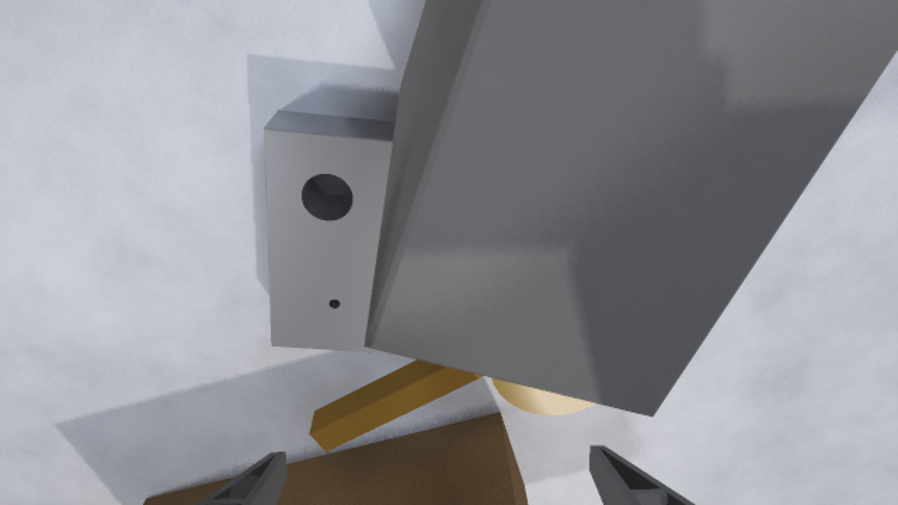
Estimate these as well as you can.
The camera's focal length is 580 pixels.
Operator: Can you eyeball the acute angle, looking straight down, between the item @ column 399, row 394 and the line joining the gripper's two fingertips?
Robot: Approximately 30°.
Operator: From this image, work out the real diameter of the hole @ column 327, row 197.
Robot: Approximately 1.9 cm.
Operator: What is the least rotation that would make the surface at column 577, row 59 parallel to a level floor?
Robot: Approximately 0°.
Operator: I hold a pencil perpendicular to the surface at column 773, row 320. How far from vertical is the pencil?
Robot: Approximately 0°.
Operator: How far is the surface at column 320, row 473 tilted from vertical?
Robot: Approximately 0°.
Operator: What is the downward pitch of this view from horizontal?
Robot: Approximately 62°.
